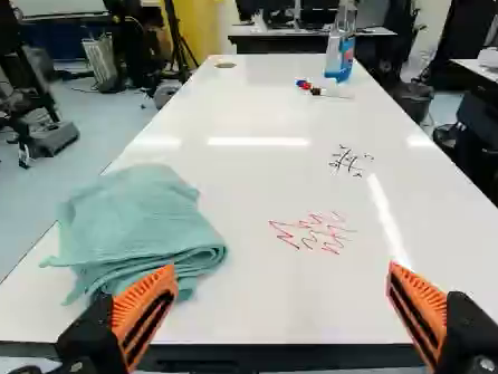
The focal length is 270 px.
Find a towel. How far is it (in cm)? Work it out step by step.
Pixel: (140, 226)
Edge pixels: (58, 235), (217, 231)
Span in pixels = sqrt((217 - 58)^2 + (235 - 231)^2) = 159 px
Actual span ≈ 16.5 cm
Distance = focal length * actual span / span in pixels = 270 * 16.5 / 159 = 28.0 cm
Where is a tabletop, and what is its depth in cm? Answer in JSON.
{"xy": [246, 185], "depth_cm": 39.3}
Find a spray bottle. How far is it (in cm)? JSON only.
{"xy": [344, 26], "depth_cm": 73.9}
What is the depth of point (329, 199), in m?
0.37
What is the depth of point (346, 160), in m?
0.46
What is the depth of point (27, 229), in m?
1.43
